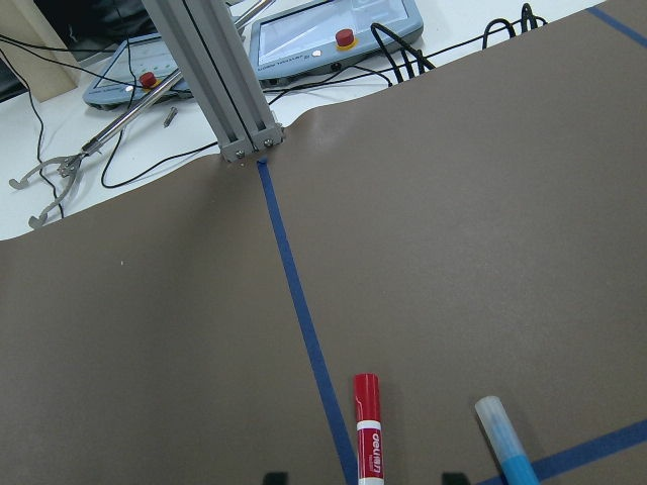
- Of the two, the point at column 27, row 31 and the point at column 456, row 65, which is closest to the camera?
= point at column 456, row 65
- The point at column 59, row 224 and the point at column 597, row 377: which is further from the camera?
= point at column 59, row 224
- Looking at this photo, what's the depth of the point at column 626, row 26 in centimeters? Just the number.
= 47.9
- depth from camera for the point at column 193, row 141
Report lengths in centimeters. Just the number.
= 75.9
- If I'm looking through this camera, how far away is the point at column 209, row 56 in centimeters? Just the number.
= 42.5
